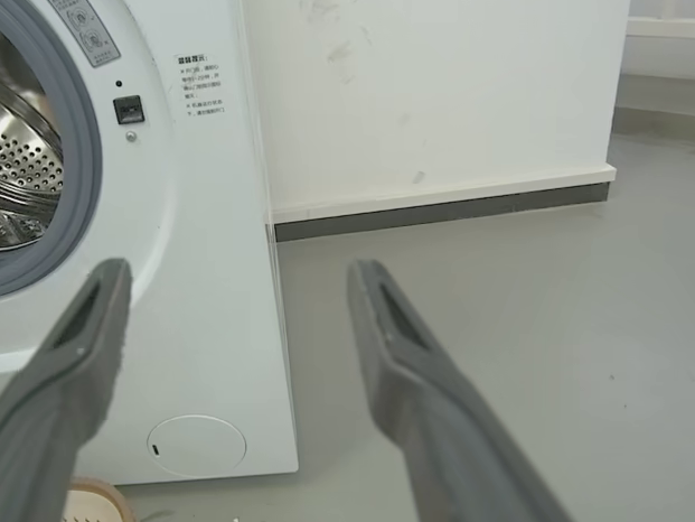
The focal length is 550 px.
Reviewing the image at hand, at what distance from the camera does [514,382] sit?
2.794ft

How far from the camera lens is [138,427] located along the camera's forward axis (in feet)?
1.973

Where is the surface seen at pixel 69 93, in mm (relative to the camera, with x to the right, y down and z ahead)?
(-224, -137, 413)

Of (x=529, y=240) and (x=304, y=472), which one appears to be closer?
(x=304, y=472)

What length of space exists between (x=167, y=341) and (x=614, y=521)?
52.6 cm

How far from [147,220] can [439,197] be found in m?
0.784

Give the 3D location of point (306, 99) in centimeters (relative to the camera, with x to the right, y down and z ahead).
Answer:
(-7.9, -30.4, 104.0)

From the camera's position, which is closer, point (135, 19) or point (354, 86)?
point (135, 19)

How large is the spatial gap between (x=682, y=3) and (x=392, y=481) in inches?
60.25

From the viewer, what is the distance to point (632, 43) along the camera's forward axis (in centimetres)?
169.9

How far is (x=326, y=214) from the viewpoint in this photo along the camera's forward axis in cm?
117.1

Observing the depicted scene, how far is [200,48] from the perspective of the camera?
15.67 inches

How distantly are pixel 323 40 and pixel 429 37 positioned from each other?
187mm

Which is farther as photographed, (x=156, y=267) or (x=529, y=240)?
(x=529, y=240)

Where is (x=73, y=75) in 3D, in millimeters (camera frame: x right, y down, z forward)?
(-220, -151, 410)

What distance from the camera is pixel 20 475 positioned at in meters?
0.063

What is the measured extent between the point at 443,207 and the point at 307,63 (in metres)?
0.412

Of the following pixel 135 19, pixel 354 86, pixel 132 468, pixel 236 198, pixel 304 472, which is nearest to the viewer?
pixel 135 19

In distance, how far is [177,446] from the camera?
2.055 feet

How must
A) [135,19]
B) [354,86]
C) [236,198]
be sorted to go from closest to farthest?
[135,19] → [236,198] → [354,86]

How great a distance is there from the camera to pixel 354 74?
1032mm

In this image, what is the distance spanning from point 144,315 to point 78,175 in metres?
0.150

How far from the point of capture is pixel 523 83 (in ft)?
3.631
